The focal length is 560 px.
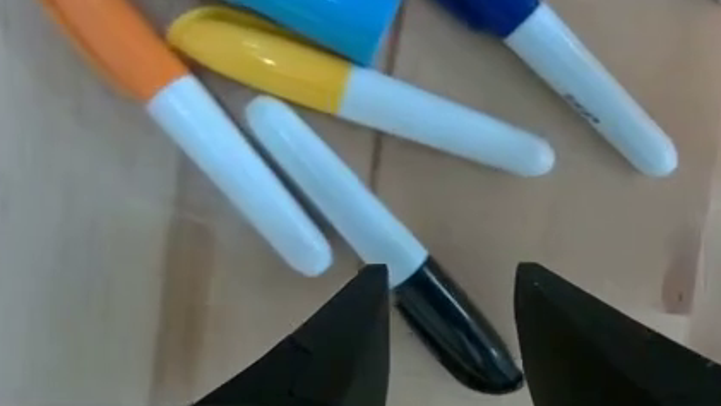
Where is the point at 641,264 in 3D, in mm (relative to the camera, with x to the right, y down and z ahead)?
(71, 16, 135)

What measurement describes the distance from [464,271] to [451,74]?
47 millimetres

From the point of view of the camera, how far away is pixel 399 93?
4.76 inches

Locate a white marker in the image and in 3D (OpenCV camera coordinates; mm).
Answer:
(353, 208), at (-1, 1, 123)

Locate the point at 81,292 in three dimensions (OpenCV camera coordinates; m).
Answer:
(-0.061, 0.020, 0.129)

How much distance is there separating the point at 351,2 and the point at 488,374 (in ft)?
0.289

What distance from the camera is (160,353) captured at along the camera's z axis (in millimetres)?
130

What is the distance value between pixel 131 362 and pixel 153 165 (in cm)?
4.5

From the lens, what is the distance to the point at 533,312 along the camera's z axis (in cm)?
10.0

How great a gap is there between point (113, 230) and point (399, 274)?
2.52 inches

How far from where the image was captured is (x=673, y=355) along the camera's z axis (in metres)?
0.068

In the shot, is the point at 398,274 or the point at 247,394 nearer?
the point at 247,394

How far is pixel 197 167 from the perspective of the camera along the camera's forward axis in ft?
0.420

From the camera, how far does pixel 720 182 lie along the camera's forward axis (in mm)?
134

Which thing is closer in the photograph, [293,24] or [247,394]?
[247,394]

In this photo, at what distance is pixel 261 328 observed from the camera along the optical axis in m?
0.131

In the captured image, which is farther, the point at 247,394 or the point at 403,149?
the point at 403,149

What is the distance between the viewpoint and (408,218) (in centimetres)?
13.1
